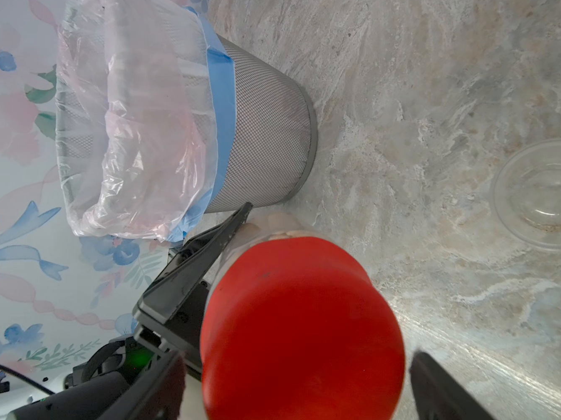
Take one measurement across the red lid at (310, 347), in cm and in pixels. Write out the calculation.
Actual size ≈ 6.2 cm
Edges: (201, 347), (403, 347)
Size in pixels = 403 - 201 = 202 px
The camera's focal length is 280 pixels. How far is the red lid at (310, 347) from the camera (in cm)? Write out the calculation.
Distance from the camera = focal length × actual size / size in pixels = 280 × 6.2 / 202 = 8.6 cm
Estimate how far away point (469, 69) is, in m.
0.31
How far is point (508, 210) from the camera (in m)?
0.28
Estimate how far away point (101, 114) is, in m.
0.40
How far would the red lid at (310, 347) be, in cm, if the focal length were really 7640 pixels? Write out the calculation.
Distance from the camera = focal length × actual size / size in pixels = 7640 × 6.2 / 202 = 234.5 cm
